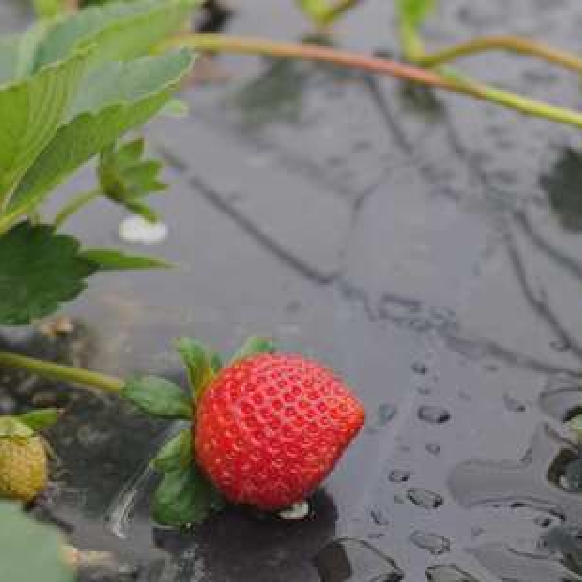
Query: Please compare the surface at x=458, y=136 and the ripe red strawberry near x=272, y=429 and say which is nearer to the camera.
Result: ripe red strawberry near x=272, y=429
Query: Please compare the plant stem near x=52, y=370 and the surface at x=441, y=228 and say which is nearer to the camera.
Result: plant stem near x=52, y=370
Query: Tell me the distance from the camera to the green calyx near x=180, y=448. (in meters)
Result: 0.484
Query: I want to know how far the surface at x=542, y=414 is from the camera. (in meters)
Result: 0.530
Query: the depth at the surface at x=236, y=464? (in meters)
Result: 0.476
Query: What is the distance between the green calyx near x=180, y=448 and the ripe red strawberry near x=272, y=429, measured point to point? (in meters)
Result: 0.021
